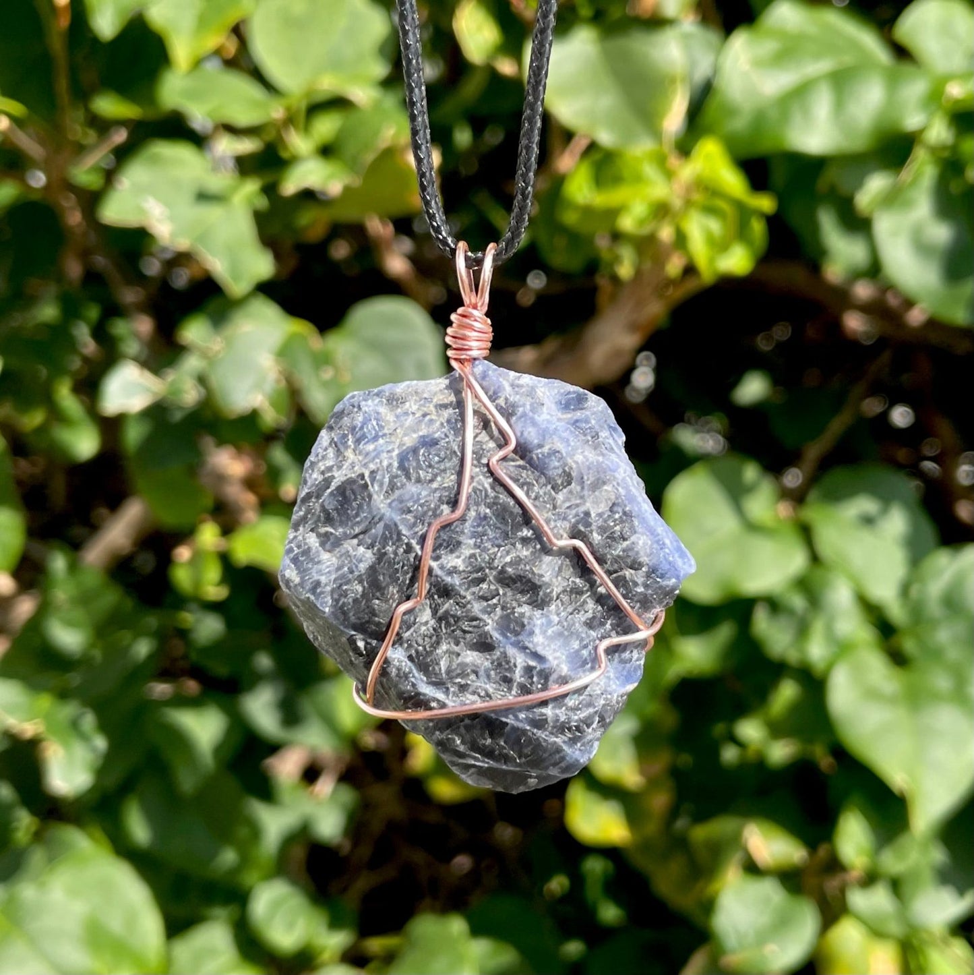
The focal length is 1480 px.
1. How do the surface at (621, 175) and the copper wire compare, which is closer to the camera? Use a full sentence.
The surface at (621, 175) and the copper wire differ in depth, and the closer of them is the copper wire.
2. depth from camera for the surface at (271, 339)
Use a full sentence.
The distance between the lens and the surface at (271, 339) is 22.8 cm.
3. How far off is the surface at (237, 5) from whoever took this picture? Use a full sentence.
By my estimate, the surface at (237, 5) is 20.4 cm from the camera.
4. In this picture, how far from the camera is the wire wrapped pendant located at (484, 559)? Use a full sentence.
The wire wrapped pendant located at (484, 559) sits 17.0 cm from the camera.
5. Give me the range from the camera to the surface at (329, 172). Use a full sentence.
In this image, the depth of the surface at (329, 172) is roughly 22.4 cm.
